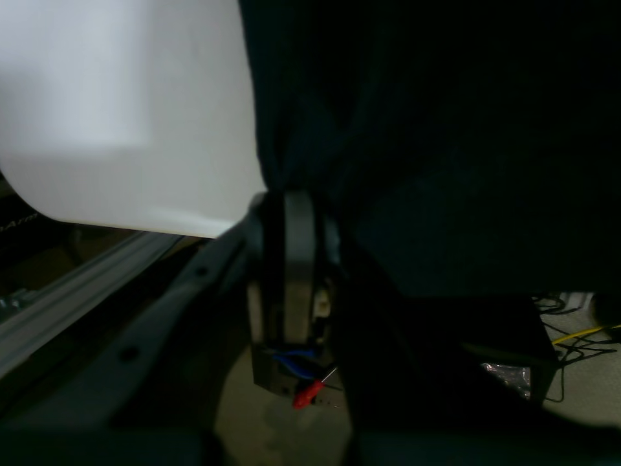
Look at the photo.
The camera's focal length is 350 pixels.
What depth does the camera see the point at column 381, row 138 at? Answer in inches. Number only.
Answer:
6
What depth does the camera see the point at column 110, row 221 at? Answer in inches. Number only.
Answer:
10
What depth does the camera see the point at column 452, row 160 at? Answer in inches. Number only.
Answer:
6
